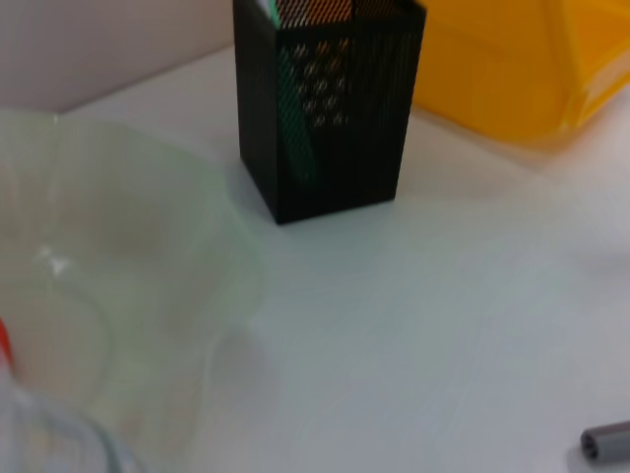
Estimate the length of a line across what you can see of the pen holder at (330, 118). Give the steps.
Real size: about 9.2 cm
Opposite edges: (238, 112), (409, 112)
Size in pixels = 409 - 238 = 171 px
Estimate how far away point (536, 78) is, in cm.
33.0
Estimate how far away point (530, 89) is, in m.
0.34
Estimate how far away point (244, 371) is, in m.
0.25
